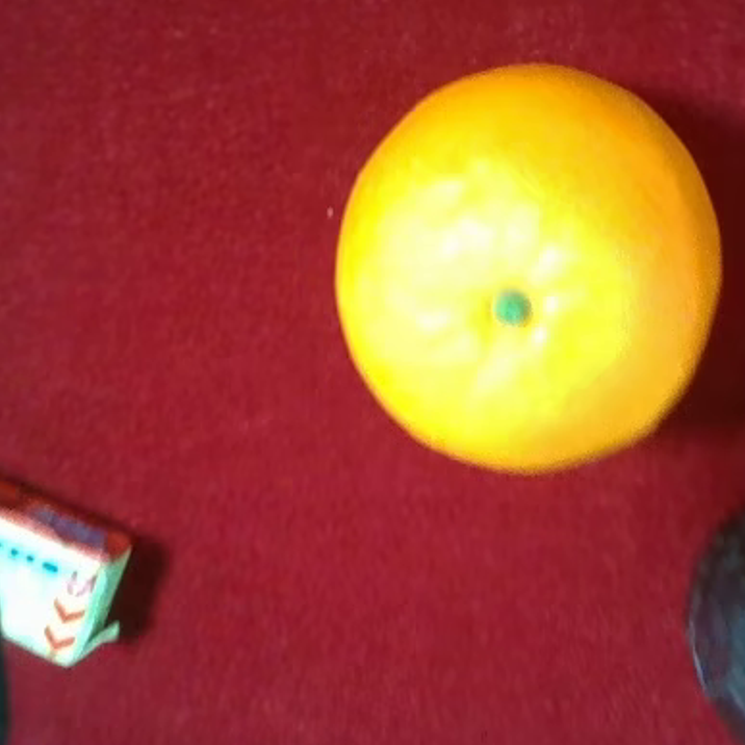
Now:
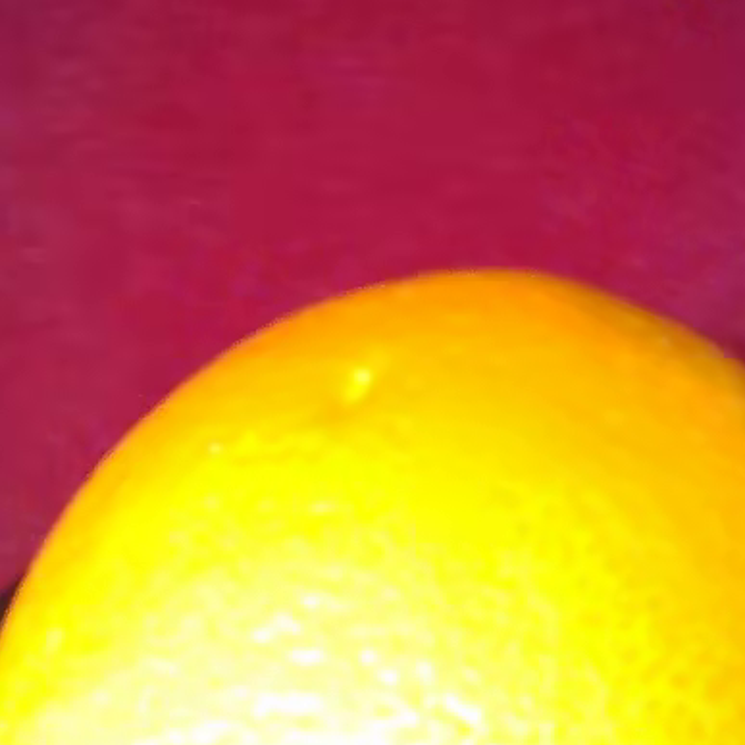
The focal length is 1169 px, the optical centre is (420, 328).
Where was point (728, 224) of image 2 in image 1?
out of view
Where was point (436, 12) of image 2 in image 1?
out of view
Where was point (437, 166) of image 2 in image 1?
out of view
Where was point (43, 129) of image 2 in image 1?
out of view
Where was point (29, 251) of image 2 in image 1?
out of view
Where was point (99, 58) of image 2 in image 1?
out of view
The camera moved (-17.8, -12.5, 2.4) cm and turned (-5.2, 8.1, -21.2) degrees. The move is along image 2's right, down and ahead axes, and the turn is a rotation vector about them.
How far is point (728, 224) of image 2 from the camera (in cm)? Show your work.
In image 1: out of view, so can't triangulate
Estimated depth ~ 23.0 cm
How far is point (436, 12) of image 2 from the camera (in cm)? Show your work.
In image 1: out of view, so can't triangulate
Estimated depth ~ 22.6 cm
